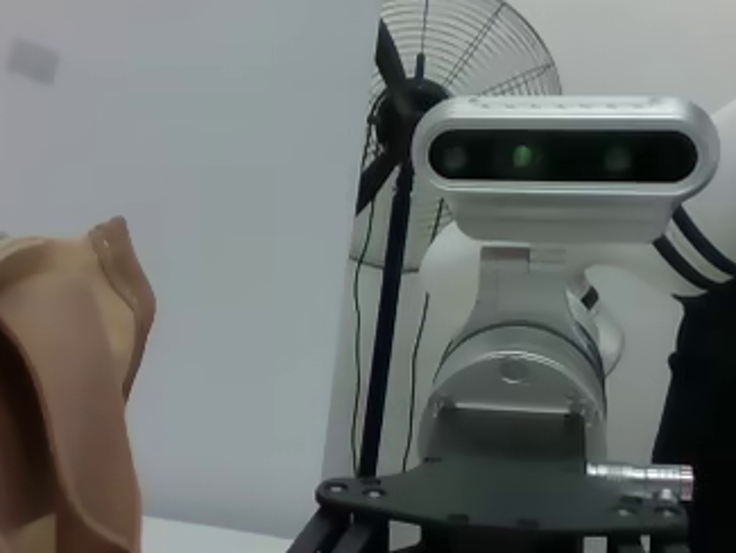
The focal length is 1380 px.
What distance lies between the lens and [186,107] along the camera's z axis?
0.813 m

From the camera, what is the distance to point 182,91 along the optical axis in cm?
81.2

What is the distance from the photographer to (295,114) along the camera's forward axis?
2.675 feet

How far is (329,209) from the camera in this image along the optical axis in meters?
0.825

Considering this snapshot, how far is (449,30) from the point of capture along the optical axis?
2524 millimetres

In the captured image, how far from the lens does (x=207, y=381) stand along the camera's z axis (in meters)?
0.837

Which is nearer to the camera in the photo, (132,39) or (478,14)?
(132,39)

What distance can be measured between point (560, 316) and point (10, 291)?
28.4 centimetres

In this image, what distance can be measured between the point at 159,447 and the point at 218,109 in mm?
210

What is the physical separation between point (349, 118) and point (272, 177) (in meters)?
0.057

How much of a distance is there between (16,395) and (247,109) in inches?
21.96

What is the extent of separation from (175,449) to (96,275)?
0.579 meters

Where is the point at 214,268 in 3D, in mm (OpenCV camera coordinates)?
(-93, -5, 827)

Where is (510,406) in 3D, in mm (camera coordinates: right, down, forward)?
(47, 43, 463)

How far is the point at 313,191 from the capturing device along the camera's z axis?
0.823 meters

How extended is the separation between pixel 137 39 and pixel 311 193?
0.138 m

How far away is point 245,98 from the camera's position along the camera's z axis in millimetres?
813

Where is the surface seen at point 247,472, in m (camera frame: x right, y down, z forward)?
(-0.074, 0.121, 0.847)

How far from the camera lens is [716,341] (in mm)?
1041

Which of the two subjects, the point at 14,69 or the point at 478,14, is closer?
the point at 14,69
